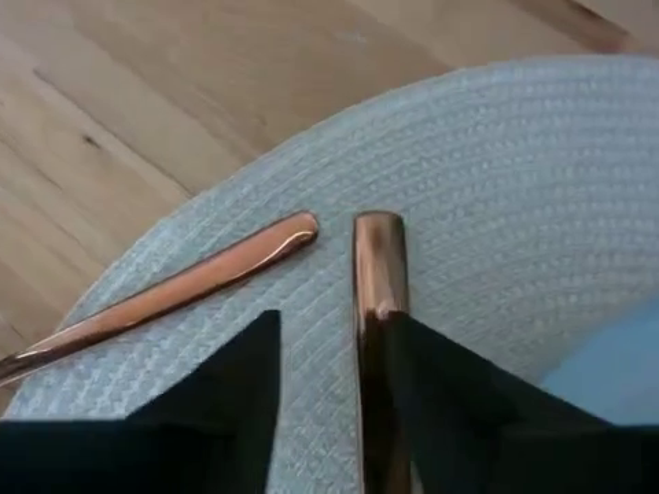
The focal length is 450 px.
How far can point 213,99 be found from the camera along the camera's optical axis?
0.143 m

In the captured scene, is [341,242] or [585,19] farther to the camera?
[585,19]

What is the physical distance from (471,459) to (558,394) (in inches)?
2.76

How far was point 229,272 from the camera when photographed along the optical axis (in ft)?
0.408

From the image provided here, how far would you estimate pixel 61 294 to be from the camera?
125mm

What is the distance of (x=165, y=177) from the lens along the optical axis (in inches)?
5.34

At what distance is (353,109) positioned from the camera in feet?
0.464

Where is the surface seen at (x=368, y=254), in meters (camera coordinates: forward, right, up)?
(0.124, 0.010, -0.002)

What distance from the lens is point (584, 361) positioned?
0.125 metres

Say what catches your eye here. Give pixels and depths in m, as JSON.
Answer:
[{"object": "copper-coloured metal utensil handle", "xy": [376, 297], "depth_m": 0.121}]

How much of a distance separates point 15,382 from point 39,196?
0.185 ft

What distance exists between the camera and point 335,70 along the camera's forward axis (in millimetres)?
147

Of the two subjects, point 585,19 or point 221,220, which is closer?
point 221,220

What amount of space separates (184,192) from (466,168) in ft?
0.280

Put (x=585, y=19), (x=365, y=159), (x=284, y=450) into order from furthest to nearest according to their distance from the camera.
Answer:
(x=585, y=19) > (x=365, y=159) > (x=284, y=450)

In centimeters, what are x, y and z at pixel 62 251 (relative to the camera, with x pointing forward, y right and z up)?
(12.9, -8.1, -0.1)

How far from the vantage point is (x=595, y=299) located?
0.129 metres

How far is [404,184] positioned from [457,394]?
0.252 ft
